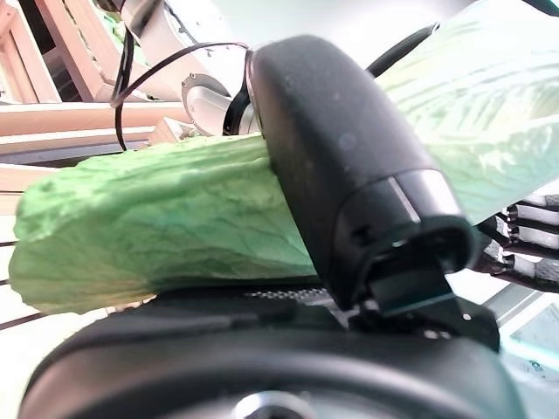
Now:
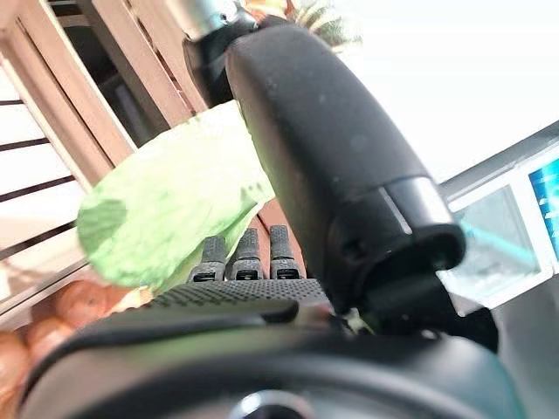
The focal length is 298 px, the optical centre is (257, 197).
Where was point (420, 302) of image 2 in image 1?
on the gripper
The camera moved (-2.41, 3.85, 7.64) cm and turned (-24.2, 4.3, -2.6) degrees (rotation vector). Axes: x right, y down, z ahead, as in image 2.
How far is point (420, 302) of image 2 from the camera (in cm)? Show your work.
Same point in image 1: it moves with the camera, so can't triangulate
Depth ~ 6.2 cm
